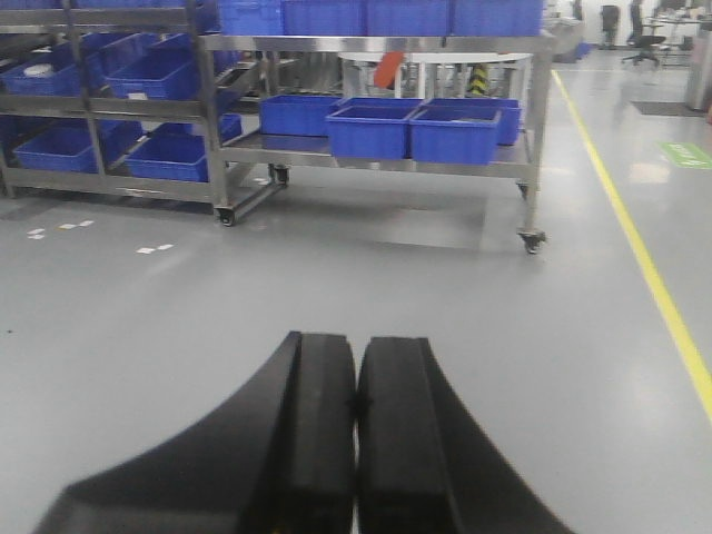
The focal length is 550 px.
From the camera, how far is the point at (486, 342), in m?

1.719 m.

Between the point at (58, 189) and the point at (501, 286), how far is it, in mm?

2316 mm.

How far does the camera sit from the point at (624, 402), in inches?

57.8 in.

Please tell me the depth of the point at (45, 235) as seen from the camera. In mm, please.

2551 mm.

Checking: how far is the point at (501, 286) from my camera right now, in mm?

2045 mm.

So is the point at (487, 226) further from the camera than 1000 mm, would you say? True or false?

True.

